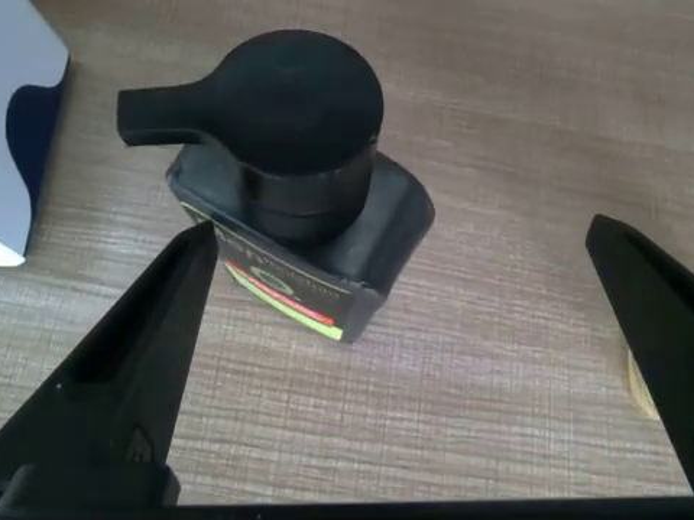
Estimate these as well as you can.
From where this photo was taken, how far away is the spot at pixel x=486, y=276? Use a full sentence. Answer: The photo places the spot at pixel x=486, y=276 at a depth of 21.3 centimeters.
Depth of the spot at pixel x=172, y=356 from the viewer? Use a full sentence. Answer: The range from the camera to the spot at pixel x=172, y=356 is 9.2 centimeters.
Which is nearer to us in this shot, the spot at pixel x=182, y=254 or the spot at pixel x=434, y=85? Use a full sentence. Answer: Looking at the spot at pixel x=182, y=254 and the spot at pixel x=434, y=85, what sits nearer the lens is the spot at pixel x=182, y=254.
